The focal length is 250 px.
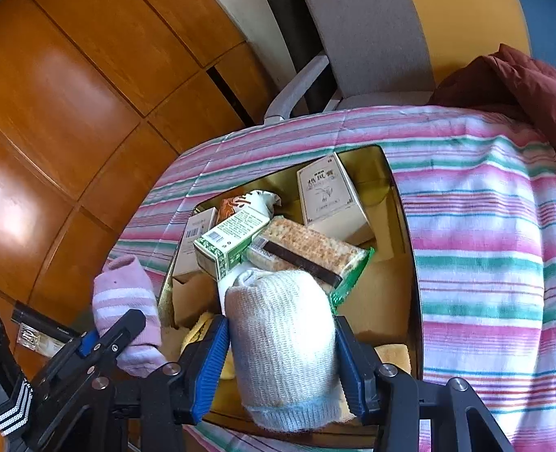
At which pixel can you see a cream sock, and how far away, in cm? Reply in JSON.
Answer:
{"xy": [284, 337], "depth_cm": 9.1}

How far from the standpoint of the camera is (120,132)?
671 millimetres

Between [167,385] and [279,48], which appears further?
[279,48]

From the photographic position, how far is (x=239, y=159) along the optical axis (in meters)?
0.495

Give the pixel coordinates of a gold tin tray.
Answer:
[394,199]

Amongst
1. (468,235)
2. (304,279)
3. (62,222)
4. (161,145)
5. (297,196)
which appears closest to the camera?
(304,279)

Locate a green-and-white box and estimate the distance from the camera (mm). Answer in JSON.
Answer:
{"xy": [229, 239], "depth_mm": 212}

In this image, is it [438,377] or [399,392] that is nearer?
[399,392]

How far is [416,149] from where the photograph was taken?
0.277 metres

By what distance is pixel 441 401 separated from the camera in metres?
0.055

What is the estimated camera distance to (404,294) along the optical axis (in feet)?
0.497

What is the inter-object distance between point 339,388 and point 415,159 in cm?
27.5

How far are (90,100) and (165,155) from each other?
1.169ft

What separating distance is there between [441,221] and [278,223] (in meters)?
0.159

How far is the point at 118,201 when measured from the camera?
708 mm

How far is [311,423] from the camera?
0.081 m

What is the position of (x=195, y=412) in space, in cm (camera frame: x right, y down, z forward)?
(-2.5, 5.6, 5.7)

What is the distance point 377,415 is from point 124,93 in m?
0.952

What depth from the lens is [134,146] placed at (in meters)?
0.717

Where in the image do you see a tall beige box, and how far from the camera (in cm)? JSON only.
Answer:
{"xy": [330, 198], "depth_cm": 21.9}

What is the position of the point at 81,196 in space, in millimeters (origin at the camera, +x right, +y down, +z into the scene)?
(-614, -112, 607)
